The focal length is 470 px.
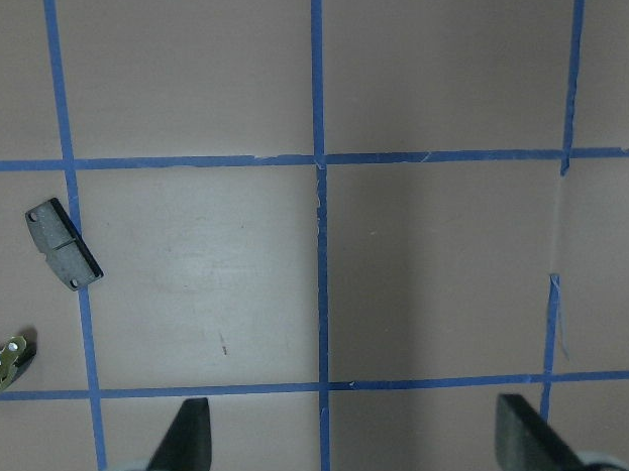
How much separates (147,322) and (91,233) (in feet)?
0.345

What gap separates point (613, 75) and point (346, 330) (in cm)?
36.1

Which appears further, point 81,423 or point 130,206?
point 81,423

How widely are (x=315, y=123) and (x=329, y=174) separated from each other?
0.051 metres

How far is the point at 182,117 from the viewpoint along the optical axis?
1.456ft

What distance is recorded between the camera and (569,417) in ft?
1.693

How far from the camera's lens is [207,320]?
48.1cm

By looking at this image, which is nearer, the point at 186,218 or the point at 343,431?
the point at 186,218

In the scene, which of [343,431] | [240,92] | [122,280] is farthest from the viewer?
[343,431]

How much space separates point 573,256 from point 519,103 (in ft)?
0.550

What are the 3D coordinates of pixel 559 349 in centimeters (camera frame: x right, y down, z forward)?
(26.3, 12.2, 50.1)

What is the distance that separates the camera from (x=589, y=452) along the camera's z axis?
1.722ft

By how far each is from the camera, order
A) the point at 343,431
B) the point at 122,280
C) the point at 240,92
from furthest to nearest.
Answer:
the point at 343,431 > the point at 122,280 > the point at 240,92

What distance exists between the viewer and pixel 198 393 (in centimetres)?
49.6

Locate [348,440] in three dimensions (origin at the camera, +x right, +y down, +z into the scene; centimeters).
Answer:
(3.8, 22.4, 51.1)

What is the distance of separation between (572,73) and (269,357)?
41.2 centimetres

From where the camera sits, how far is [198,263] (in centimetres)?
47.0

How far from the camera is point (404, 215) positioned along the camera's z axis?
1.536ft

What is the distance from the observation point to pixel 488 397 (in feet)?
1.667

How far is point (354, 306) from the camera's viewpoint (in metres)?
0.484

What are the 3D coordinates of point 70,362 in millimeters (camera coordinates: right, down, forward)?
(-254, 132, 484)

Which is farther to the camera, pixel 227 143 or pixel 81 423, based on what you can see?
pixel 81 423
